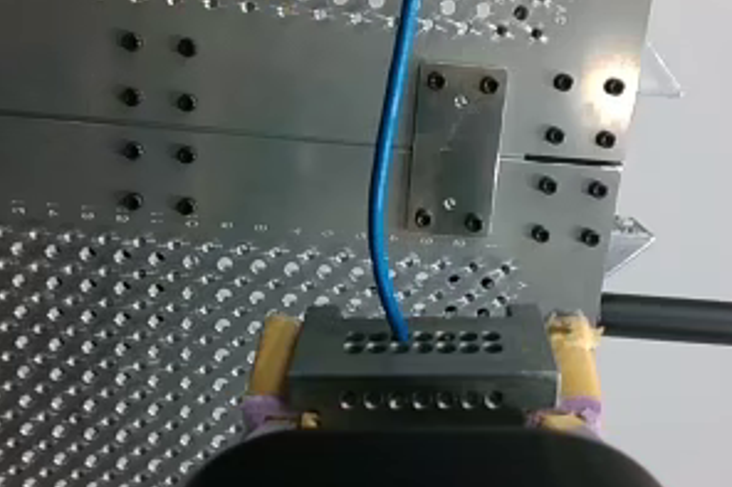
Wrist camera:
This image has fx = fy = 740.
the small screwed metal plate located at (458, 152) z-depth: 429 mm
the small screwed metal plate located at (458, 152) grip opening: 49 mm
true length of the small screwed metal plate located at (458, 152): 97 mm
